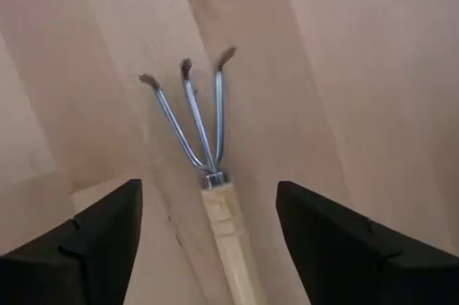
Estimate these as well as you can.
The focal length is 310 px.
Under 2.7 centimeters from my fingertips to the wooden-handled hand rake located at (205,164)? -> nope
